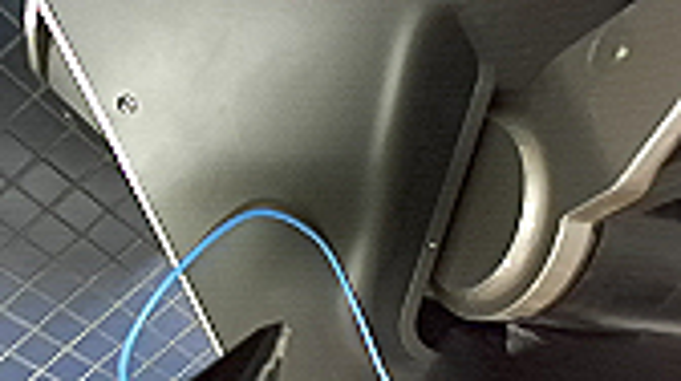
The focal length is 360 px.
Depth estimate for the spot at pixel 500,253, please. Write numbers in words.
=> One hundred eighty-four millimetres
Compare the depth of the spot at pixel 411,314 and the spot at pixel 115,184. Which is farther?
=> The spot at pixel 115,184
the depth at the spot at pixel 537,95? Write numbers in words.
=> One hundred eighty-five millimetres
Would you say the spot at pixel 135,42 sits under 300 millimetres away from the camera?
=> Yes
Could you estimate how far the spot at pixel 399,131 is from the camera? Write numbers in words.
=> Two hundred twenty-nine millimetres
